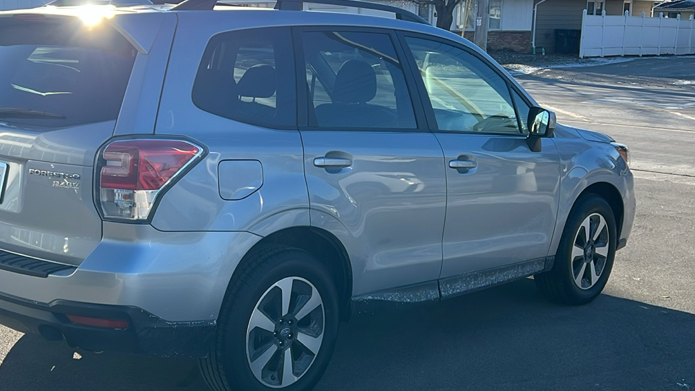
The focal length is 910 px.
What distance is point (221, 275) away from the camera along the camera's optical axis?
145 inches

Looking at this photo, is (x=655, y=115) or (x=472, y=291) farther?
(x=655, y=115)

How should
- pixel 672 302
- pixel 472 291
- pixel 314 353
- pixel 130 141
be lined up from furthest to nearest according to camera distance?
pixel 672 302 > pixel 472 291 > pixel 314 353 > pixel 130 141

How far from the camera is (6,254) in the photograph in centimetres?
380

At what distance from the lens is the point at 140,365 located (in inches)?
180

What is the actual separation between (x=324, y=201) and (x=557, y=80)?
92.3 ft

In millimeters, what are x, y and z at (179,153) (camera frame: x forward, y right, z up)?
(3563, -660, 165)

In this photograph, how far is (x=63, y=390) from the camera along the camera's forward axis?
166 inches

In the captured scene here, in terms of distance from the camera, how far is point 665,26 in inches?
1952

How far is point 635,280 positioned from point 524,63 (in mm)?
33907

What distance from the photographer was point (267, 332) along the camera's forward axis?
3983 mm

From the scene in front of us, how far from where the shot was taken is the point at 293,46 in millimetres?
4253

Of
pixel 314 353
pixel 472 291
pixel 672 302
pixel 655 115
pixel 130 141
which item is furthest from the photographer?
pixel 655 115

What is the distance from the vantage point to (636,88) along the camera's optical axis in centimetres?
2857

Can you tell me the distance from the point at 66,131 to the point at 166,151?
1.45 ft

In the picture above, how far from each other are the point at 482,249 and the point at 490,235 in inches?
4.0

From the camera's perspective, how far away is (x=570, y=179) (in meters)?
5.67

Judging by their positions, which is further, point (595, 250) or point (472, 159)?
point (595, 250)

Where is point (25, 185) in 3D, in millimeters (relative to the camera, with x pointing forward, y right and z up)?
(3729, -1347, 43)

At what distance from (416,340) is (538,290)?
1.33 metres

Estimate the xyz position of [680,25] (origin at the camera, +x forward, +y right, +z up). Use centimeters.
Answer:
(5083, 1787, 914)

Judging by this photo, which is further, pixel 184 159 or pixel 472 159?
pixel 472 159

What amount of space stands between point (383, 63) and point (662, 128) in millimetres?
13927
